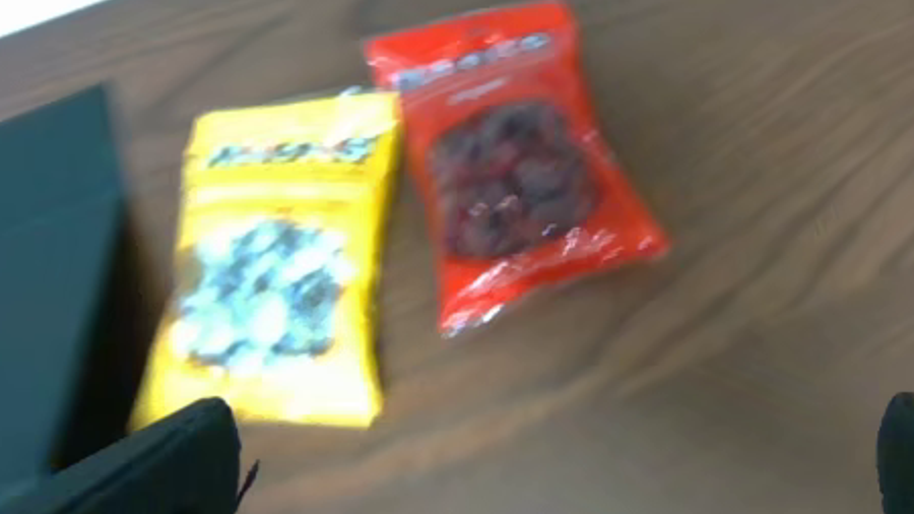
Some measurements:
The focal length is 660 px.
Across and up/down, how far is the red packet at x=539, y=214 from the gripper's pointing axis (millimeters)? Move 6 mm left and 62 mm down.
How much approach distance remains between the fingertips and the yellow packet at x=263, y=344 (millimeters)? Around 175 mm forward.
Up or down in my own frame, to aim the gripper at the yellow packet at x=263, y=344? It's down in the gripper's frame.
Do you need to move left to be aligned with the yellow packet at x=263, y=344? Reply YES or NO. YES
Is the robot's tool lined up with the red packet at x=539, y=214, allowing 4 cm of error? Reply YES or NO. NO
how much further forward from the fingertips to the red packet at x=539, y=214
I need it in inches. About 8.4 in, forward only.
